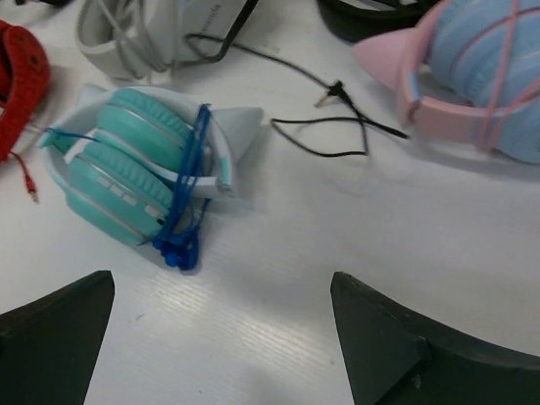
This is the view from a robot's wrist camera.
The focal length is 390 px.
Would the left arm have the shorter reach to the headphones at (x=466, y=38), if arms stood at the photo's left and right edges?
Answer:
no
If the photo is rotated 180 degrees, on which side of the headband at (x=351, y=24) does the earcup at (x=119, y=195) appear, right or left?
Answer:
right
If the headphones at (x=466, y=38) and the headband at (x=351, y=24) were both pushed leftward across the camera's view, which of the headband at (x=351, y=24) or the headphones at (x=466, y=38) would be in the lead?
Answer:
the headband
If you counted objects on each side of the photo's vertical midline, which side's count, left or right, would include the earcup at (x=119, y=195)?
Answer:
left
If this photo were flipped upside down, would the earcup at (x=119, y=195) appear below the headband at (x=351, y=24)?
Answer:
no
